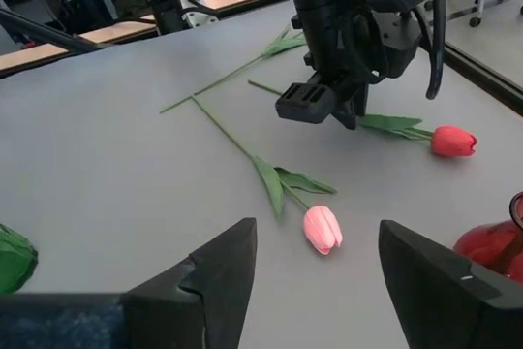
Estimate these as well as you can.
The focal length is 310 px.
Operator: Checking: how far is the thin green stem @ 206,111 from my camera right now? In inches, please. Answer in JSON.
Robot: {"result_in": 18.0}
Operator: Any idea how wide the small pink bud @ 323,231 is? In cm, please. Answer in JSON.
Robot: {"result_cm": 3.2}
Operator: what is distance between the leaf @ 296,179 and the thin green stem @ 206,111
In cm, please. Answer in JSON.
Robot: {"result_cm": 19.2}
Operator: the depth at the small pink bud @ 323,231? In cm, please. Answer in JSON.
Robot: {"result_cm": 29.3}
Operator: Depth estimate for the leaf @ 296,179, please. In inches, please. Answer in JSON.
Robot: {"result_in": 14.0}
